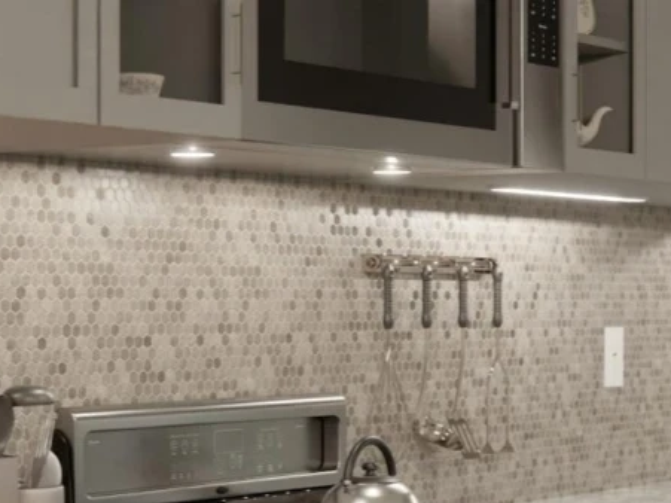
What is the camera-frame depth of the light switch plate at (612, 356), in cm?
396.5
